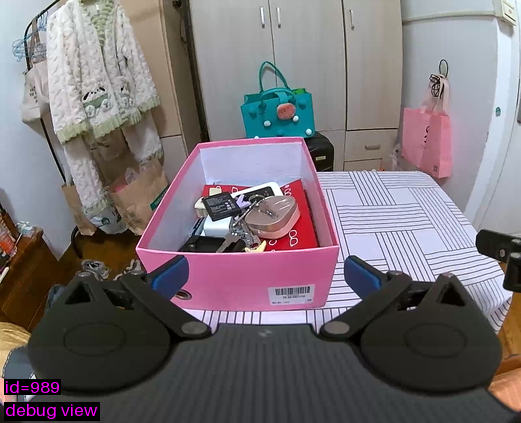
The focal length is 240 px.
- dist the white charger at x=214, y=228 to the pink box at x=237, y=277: 5.6 in.
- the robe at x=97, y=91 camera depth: 28.4 in.
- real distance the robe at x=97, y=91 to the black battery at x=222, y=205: 31.3 in.
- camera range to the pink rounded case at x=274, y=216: 13.9 in.
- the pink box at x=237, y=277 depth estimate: 9.3 in.
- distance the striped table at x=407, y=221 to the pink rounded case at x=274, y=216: 10.1 in.
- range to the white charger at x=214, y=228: 14.4 in.
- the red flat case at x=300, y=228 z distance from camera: 14.1 in.
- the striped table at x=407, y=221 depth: 15.5 in.
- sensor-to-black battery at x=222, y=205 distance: 15.6 in.
